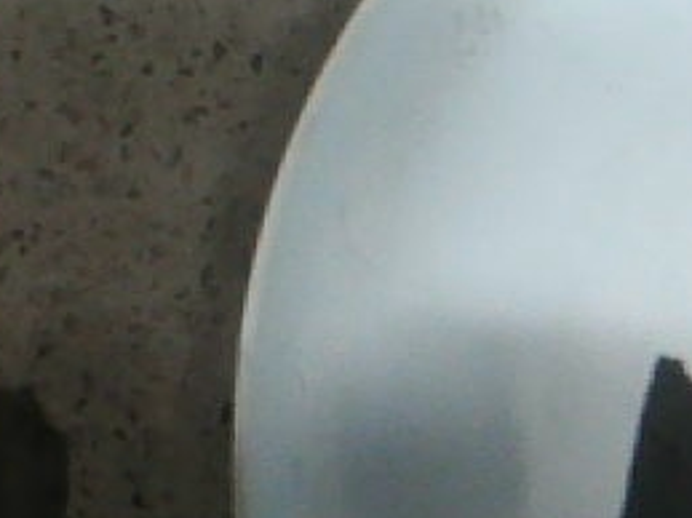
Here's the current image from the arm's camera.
the surface at (118, 305) distance from lens (cm):
15.9
Euclidean the surface at (631, 431)–the surface at (89, 335) (cm):
6.8
d(the surface at (118, 305), the surface at (479, 393)) (cm):
4.6
